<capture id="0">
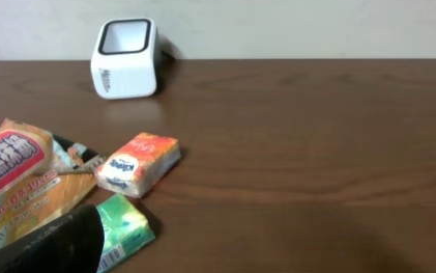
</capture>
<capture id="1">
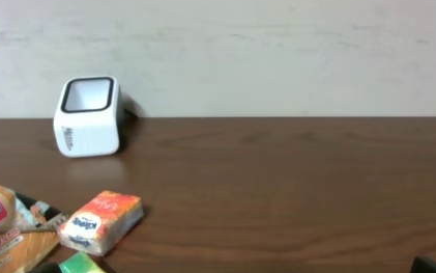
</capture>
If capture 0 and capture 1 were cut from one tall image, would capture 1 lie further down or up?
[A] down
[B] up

B

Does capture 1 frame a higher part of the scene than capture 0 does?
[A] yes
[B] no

A

